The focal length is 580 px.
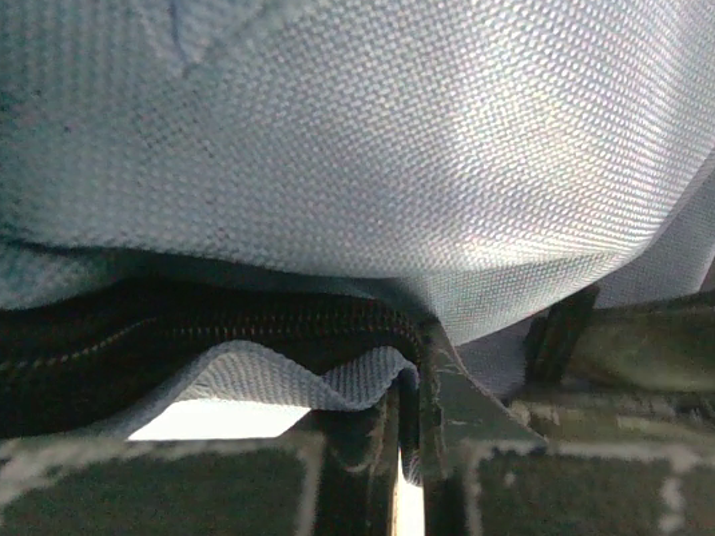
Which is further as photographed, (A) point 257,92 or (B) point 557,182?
(B) point 557,182

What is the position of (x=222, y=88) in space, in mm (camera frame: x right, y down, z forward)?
(-20, -27, 89)

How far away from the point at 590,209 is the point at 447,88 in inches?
1.89

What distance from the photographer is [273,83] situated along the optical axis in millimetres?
89

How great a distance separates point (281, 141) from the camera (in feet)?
0.308

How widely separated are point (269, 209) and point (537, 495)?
0.245 ft

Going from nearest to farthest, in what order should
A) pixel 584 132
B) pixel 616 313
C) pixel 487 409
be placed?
pixel 487 409
pixel 584 132
pixel 616 313

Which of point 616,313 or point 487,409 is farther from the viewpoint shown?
point 616,313

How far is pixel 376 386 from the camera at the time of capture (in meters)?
0.098

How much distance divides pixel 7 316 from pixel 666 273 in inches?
6.59

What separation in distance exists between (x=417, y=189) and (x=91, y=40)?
55mm

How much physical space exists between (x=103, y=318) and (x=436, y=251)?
60 mm

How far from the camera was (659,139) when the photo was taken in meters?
0.124

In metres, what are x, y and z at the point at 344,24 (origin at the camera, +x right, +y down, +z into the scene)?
(-0.002, -0.037, 0.088)

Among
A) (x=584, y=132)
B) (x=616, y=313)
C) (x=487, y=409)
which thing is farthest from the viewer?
(x=616, y=313)

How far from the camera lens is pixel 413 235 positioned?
0.361 ft

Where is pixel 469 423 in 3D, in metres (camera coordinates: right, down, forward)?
(0.016, 0.022, 0.082)

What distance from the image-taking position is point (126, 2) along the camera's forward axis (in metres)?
0.082

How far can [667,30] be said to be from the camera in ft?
0.366

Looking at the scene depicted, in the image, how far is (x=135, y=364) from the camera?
0.100m

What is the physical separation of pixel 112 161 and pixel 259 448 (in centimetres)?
6.9

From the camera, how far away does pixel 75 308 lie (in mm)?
97

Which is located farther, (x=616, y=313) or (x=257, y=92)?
(x=616, y=313)
